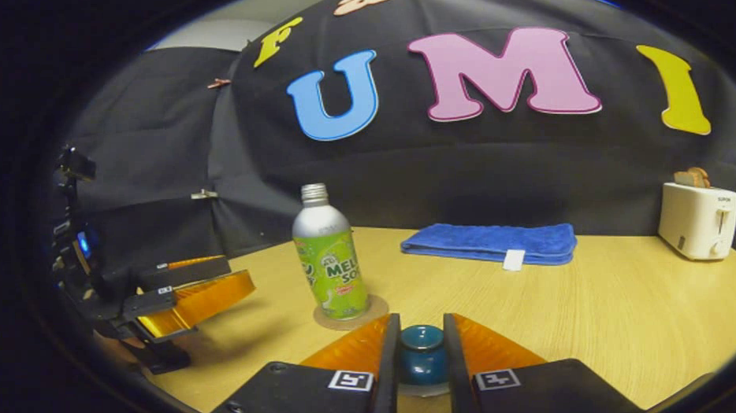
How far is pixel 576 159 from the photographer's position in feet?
1.059

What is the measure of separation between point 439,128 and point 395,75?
19.4 cm

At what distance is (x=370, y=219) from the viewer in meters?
0.752

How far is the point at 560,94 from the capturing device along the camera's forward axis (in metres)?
0.282

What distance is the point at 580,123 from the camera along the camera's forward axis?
28.3 cm

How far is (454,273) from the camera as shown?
352 millimetres

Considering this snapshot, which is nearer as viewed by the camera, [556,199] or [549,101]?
[549,101]

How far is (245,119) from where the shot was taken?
85.0 centimetres

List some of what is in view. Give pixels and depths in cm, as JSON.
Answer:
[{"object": "teacup lid", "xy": [421, 356], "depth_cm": 9.8}]

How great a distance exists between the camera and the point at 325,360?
0.081 m

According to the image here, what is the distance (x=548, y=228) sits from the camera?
404 millimetres

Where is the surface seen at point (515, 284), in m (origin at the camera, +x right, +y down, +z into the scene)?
(0.202, 0.120, 0.268)

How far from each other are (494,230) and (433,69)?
445mm

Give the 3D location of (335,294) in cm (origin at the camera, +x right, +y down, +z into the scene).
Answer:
(-3.9, 10.6, 24.3)

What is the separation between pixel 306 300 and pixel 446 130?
0.469 metres

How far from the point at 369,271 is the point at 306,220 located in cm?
23.9

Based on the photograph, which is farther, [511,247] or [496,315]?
[511,247]

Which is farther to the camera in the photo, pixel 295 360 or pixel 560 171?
pixel 560 171
